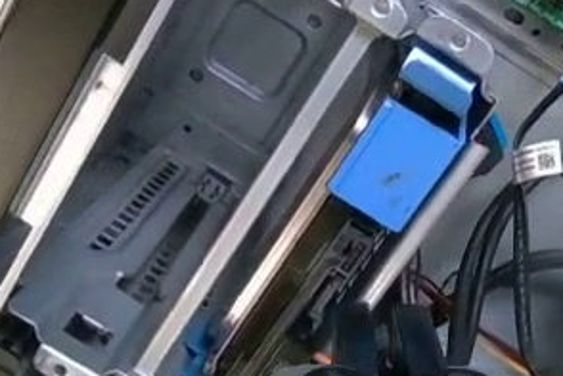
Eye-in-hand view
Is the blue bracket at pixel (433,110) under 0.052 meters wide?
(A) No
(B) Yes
(B) Yes

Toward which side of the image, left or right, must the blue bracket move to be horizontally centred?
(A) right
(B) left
(B) left

